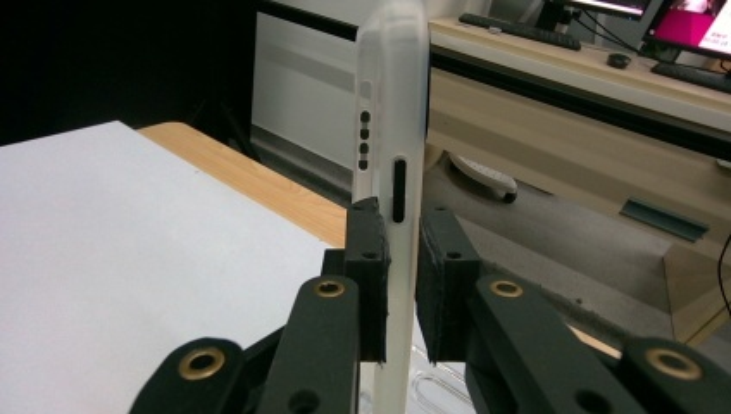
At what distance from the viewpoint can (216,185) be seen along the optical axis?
481 mm

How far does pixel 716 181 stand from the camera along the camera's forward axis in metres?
1.011

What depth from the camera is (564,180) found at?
1232mm

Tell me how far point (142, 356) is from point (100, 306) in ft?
0.220

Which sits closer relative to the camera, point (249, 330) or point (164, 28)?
point (249, 330)

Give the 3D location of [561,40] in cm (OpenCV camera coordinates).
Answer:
(66.9, -56.6, 126.7)

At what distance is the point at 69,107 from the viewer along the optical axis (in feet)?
3.538

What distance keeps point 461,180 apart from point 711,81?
1.023 metres

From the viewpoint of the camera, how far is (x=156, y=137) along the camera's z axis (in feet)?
1.952

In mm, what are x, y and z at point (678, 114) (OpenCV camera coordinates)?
(817, -239, 967)

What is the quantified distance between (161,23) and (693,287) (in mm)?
1989

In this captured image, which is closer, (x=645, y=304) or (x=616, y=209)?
(x=616, y=209)

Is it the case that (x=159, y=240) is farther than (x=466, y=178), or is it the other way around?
(x=466, y=178)

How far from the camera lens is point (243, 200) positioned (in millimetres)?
464

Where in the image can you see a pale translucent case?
[392, 111]

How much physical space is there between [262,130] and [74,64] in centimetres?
89.4

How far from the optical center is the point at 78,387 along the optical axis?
0.257 m

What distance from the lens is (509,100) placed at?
3.992 ft
